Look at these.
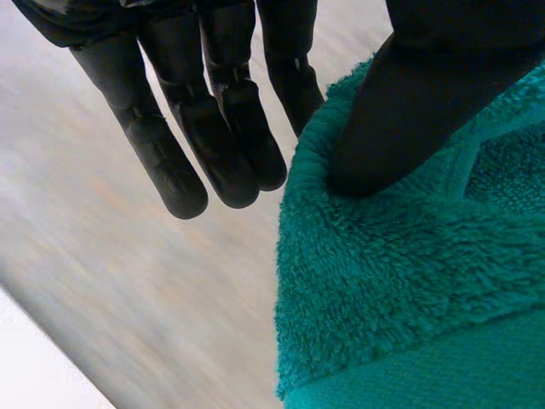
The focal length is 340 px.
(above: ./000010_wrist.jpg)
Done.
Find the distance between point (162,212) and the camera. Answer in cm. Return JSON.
{"answer_cm": 55.2}
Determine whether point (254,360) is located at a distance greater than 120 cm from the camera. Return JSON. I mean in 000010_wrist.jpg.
{"answer": false}
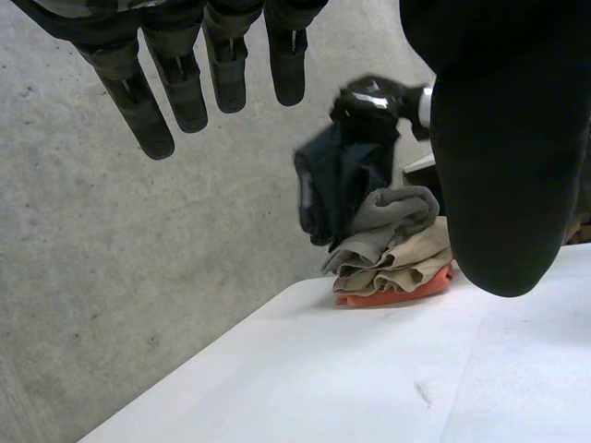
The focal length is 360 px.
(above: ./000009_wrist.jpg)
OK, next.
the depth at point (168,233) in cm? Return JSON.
{"answer_cm": 76.7}
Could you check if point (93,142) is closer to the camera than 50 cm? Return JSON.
{"answer": false}
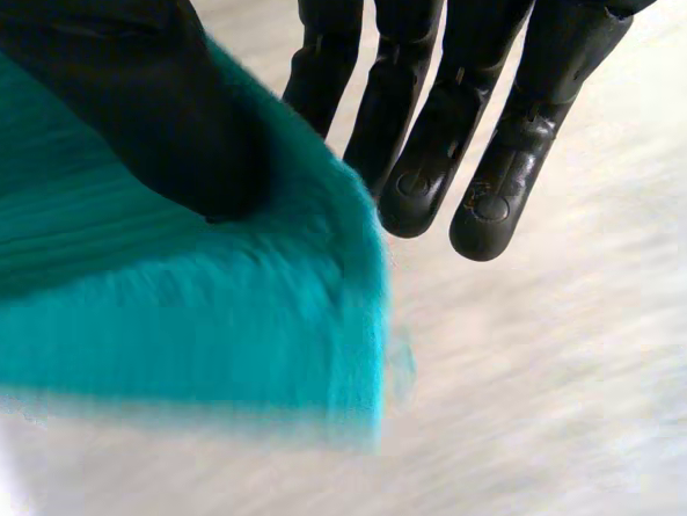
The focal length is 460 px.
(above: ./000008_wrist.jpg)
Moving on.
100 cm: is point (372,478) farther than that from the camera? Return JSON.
{"answer": false}
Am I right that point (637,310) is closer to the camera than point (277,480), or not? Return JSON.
{"answer": false}
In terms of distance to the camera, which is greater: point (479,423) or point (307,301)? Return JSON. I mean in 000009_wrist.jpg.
{"answer": "point (307,301)"}
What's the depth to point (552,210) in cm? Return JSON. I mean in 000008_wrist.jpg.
{"answer_cm": 60.6}
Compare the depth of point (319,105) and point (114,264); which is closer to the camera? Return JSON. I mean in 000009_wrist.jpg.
{"answer": "point (114,264)"}
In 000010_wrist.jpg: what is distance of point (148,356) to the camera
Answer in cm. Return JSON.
{"answer_cm": 52.1}
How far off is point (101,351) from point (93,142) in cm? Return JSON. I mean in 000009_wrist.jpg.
{"answer_cm": 38.3}
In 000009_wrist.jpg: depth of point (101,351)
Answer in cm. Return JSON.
{"answer_cm": 62.6}
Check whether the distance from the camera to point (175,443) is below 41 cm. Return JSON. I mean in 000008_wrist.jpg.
{"answer": false}
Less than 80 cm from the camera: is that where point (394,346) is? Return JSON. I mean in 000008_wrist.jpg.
{"answer": true}
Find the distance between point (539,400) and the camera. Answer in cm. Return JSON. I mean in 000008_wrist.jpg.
{"answer_cm": 60.1}
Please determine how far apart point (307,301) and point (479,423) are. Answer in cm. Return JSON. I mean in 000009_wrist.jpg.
{"answer_cm": 51.8}
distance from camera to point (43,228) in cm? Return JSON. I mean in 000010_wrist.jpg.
{"answer_cm": 55.5}
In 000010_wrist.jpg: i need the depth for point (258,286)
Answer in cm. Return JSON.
{"answer_cm": 53.1}
